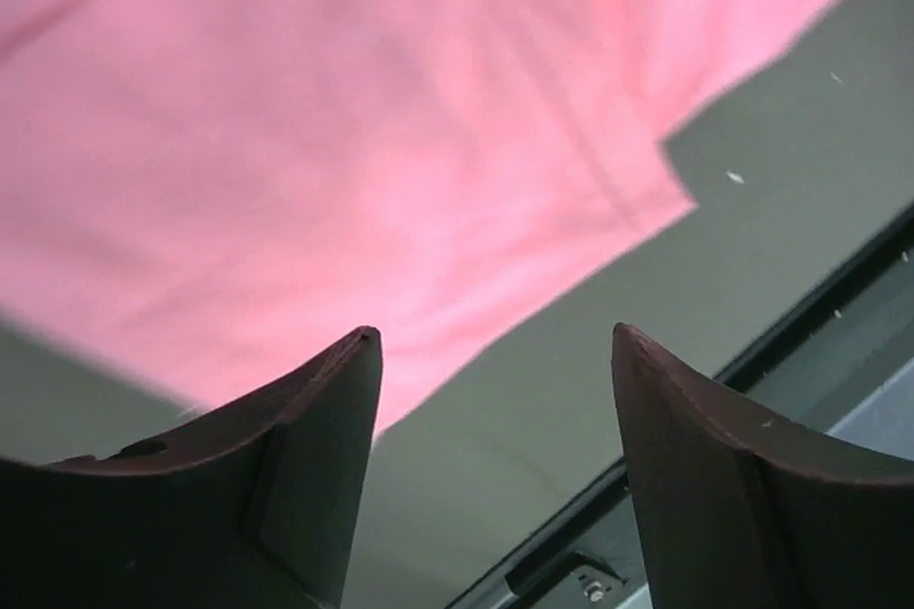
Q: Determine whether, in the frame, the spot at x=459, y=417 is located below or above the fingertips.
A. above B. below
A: B
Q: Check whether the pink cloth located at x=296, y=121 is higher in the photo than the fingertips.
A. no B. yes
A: B
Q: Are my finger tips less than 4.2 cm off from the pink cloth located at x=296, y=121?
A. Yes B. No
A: B
